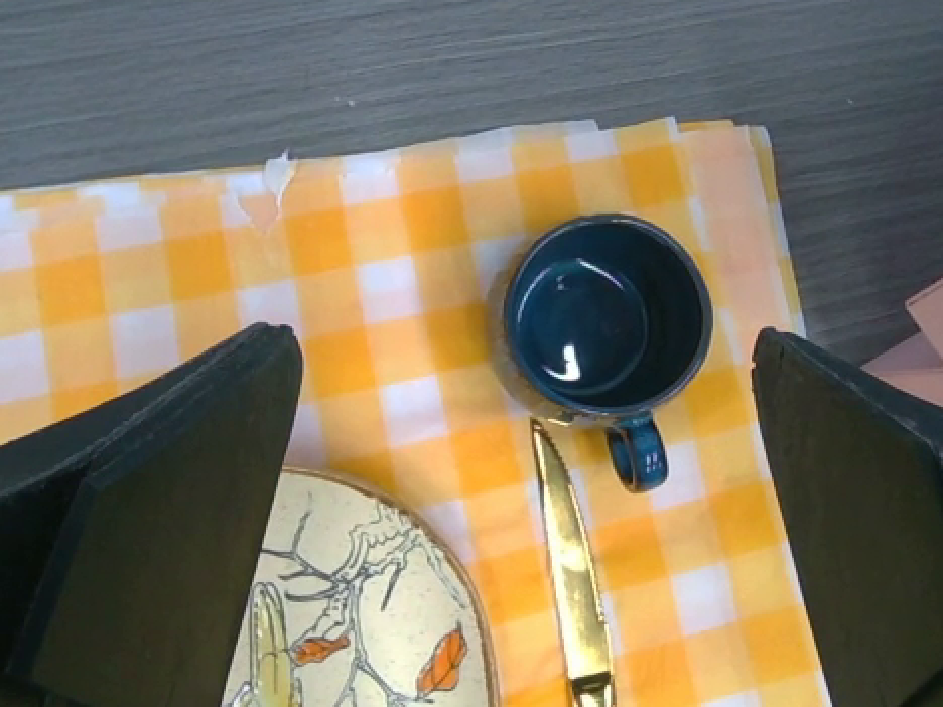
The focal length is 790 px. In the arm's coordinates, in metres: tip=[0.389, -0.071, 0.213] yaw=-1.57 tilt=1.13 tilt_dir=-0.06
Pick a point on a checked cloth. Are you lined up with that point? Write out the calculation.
Checked cloth: pixel (99, 285)
Where the gripper would land if lowered vertically: (473, 400)
Error right in the image ≈ -0.153 m
Error up in the image ≈ 0.046 m
Image right, in the arm's axes = (cos(yaw), sin(yaw)) = (cos(-1.57), sin(-1.57)) = (0.001, -1.000)
Image up, in the arm's axes = (-sin(yaw), cos(yaw)) = (1.000, 0.001)
Move = error right · image right + error up · image up = -0.153 · (0.001, -1.000) + 0.046 · (1.000, 0.001) = (0.046, 0.153) m
Target = tip + move = (0.389, -0.071) + (0.046, 0.153) = (0.435, 0.082) m
Distance to move = √(0.046² + 0.153²) = 0.160 m
Lined up (within 0.02 m)? 0.160 ≥ 0.02, so no
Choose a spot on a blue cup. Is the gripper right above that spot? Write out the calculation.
Blue cup: pixel (605, 319)
Where the gripper would land if lowered vertically: (473, 400)
Error right in the image ≈ 0.056 m
Error up in the image ≈ 0.034 m
Image right, in the arm's axes = (cos(yaw), sin(yaw)) = (cos(-1.57), sin(-1.57)) = (0.001, -1.000)
Image up, in the arm's axes = (-sin(yaw), cos(yaw)) = (1.000, 0.001)
Move = error right · image right + error up · image up = 0.056 · (0.001, -1.000) + 0.034 · (1.000, 0.001) = (0.034, -0.056) m
Target = tip + move = (0.389, -0.071) + (0.034, -0.056) = (0.423, -0.127) m
Distance to move = √(0.034² + (-0.056)²) = 0.066 m
Lined up (within 0.02 m)? 0.066 ≥ 0.02, so no
